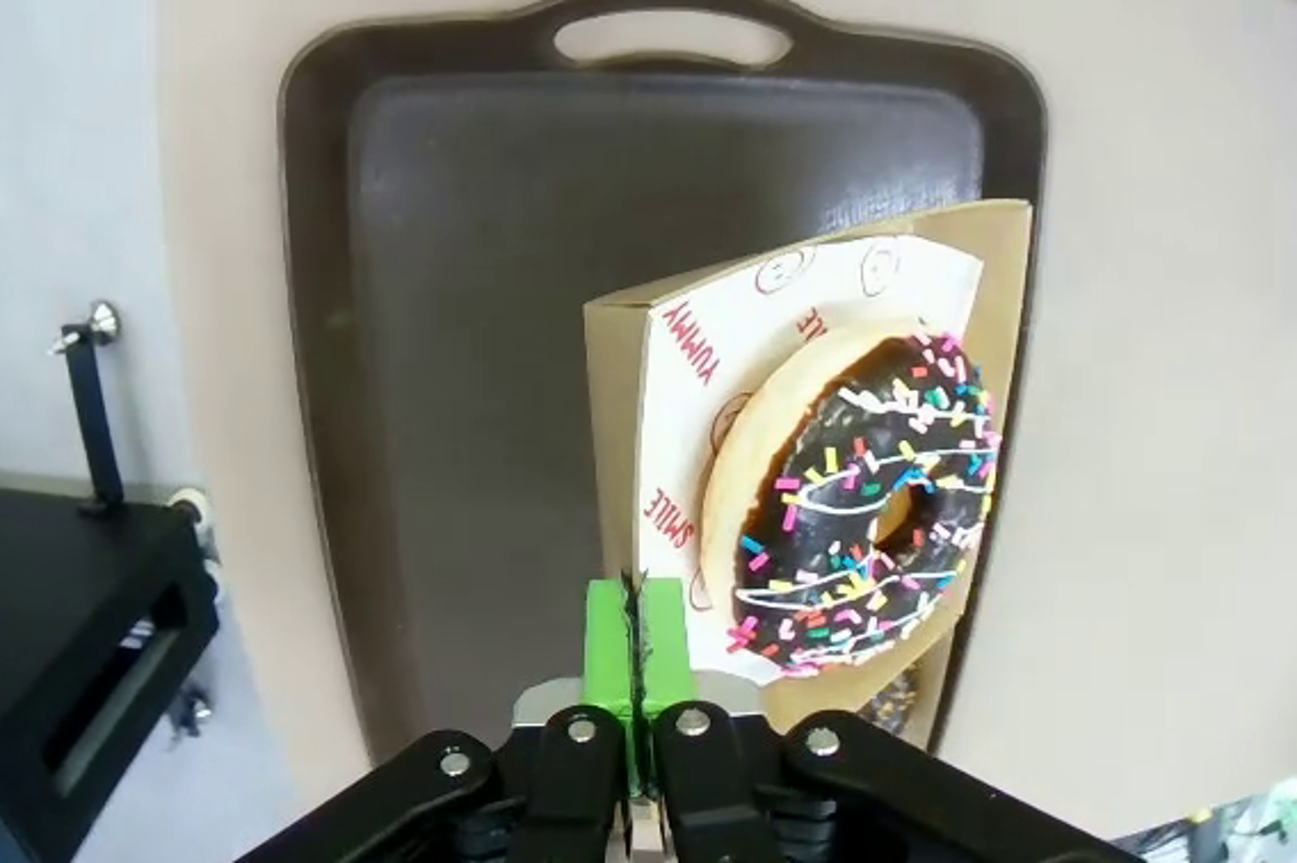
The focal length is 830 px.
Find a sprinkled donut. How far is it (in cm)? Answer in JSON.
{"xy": [873, 414], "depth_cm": 16.7}
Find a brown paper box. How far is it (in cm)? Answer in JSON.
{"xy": [989, 227], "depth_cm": 18.8}
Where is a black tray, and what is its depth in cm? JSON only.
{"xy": [482, 181], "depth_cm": 30.5}
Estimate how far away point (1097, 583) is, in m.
0.38
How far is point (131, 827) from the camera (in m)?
1.48
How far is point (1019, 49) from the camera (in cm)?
29.5
